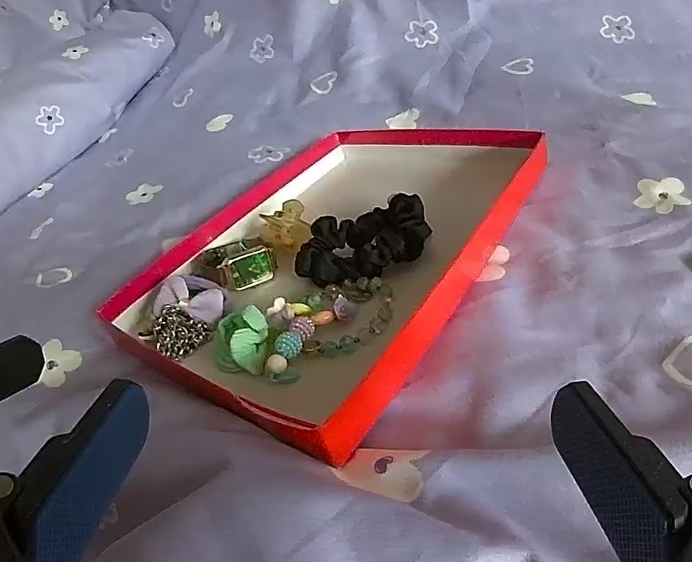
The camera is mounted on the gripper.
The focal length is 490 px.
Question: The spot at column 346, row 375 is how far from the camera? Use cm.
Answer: The spot at column 346, row 375 sits 23.4 centimetres from the camera.

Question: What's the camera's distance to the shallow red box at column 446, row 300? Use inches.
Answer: The range from the camera to the shallow red box at column 446, row 300 is 9.2 inches.

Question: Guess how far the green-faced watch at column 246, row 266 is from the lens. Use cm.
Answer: The range from the camera to the green-faced watch at column 246, row 266 is 31.8 centimetres.

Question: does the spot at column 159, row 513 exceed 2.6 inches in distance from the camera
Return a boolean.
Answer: true

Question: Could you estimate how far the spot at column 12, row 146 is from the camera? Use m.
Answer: The depth of the spot at column 12, row 146 is 0.543 metres.

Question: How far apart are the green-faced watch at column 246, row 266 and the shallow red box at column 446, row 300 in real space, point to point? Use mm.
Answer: A straight line from the green-faced watch at column 246, row 266 to the shallow red box at column 446, row 300 would be 143 millimetres long.

